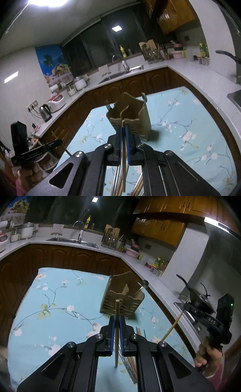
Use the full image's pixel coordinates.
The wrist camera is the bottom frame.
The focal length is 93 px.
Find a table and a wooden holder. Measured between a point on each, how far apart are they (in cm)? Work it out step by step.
Table: pixel (60, 301), depth ~ 33.5 cm
Wooden holder: pixel (122, 300), depth ~ 34.9 cm
Difference across the image ~ 25.6 cm
Depth difference = 34.9 - 33.5 = 1.4 cm
Distance = sqrt(difference across the image**2 + depth difference**2) = sqrt(25.6**2 + 1.4**2) = 25.6 cm
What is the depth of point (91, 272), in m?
1.342
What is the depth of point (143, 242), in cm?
167.4
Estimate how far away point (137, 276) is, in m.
0.931
